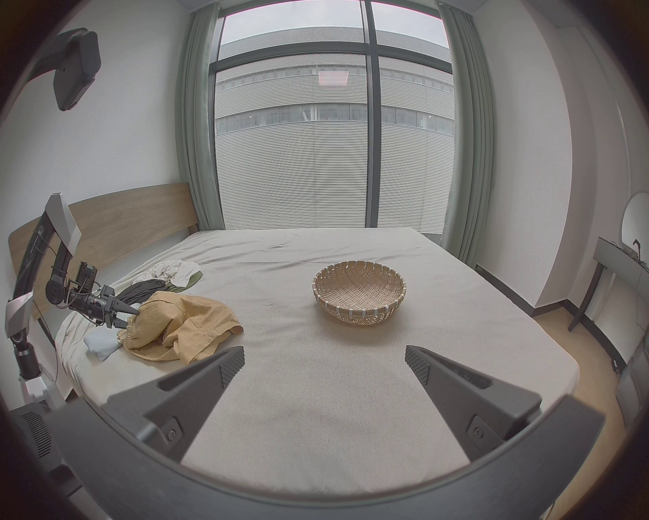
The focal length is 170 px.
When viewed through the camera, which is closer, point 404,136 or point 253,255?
point 253,255

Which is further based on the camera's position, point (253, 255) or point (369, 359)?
point (253, 255)

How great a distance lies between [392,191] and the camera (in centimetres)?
135.2

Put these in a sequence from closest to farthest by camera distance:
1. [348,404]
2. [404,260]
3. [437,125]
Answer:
[348,404]
[404,260]
[437,125]

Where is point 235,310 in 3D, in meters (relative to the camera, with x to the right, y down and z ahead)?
(-0.278, 0.158, 0.505)

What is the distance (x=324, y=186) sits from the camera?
1440 millimetres

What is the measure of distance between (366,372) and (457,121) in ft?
6.07

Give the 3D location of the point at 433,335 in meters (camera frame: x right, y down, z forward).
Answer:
(0.281, 0.192, 0.381)

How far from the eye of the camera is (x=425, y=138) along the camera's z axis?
45.65 inches

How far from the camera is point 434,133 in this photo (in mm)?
1131

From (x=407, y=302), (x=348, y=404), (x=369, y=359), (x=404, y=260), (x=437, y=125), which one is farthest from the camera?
(x=437, y=125)

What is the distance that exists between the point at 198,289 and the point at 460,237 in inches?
74.88

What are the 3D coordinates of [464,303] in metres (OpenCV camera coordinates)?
(0.475, 0.147, 0.481)

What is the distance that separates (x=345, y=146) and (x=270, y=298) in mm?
1360

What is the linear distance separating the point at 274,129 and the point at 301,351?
1.62 metres

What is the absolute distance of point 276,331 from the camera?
430mm

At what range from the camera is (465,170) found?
110.7 cm

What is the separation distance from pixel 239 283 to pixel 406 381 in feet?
2.09

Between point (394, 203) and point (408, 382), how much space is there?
1.39m

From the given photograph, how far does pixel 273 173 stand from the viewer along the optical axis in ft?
4.58

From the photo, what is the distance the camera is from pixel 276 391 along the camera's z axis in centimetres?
28.2

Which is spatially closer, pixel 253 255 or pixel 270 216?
pixel 253 255

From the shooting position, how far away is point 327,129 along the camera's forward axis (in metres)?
1.25
